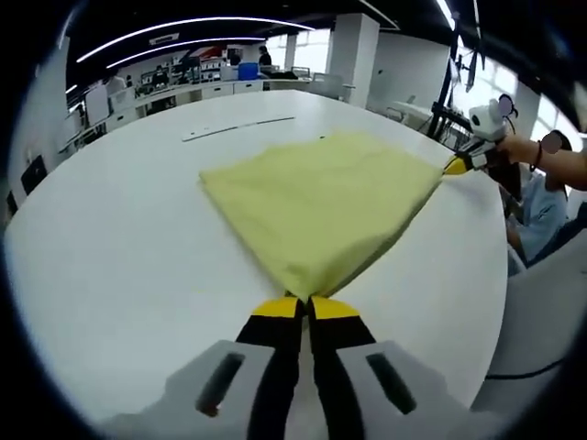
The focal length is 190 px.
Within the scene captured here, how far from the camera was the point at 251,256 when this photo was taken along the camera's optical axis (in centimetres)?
15.9

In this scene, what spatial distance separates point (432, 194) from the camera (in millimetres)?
260

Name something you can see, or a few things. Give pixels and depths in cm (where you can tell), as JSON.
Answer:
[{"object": "thin strip", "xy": [238, 126], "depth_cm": 39.0}, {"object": "garment", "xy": [321, 197], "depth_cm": 21.5}, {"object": "smooth white bench", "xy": [119, 238]}]

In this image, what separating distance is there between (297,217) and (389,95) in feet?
16.084

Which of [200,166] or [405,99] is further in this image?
[405,99]

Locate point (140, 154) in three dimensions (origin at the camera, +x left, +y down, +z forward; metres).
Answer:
(0.346, -0.135, 0.292)

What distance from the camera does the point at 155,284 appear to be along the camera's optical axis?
0.416 feet

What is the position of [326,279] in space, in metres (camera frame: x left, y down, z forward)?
(-0.018, 0.047, 0.142)

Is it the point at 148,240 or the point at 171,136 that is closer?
the point at 148,240

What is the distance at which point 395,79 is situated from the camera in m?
3.244

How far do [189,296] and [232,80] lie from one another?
8.997 ft

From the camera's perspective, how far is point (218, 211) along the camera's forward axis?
195 mm

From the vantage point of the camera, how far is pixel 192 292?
0.420 ft

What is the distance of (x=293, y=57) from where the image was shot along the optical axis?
432.7 cm

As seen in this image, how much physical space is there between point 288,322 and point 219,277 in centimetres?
8.3

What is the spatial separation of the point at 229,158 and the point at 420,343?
0.330 metres

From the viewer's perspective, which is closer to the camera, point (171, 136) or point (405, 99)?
point (171, 136)

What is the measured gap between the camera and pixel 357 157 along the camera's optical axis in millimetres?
306
